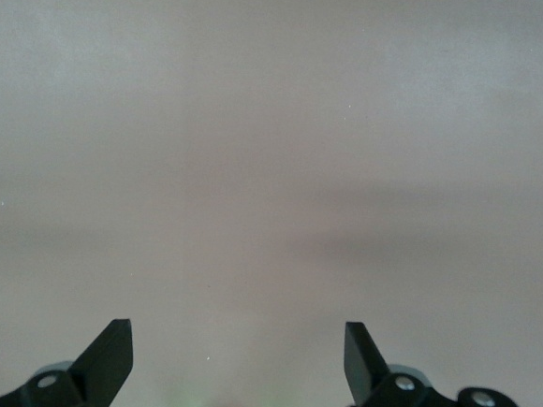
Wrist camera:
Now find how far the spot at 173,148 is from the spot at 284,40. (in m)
0.226m

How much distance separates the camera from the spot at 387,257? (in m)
0.612m

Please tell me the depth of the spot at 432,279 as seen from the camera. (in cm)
62.7cm

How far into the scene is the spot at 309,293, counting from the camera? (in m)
0.620m

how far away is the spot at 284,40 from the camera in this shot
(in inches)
20.3in

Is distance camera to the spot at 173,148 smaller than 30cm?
nope

